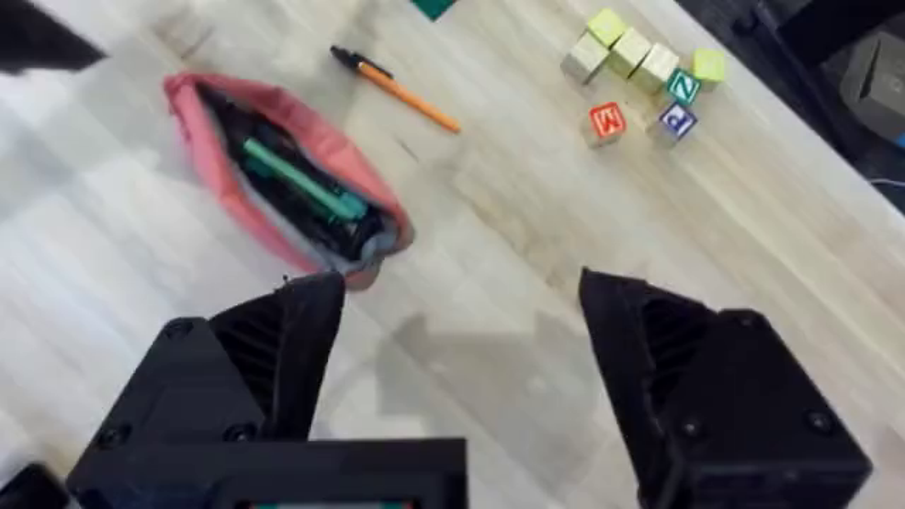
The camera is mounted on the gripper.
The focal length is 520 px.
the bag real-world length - 212 millimetres
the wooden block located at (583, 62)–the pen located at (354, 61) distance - 220 millimetres
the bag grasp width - 105 millimetres
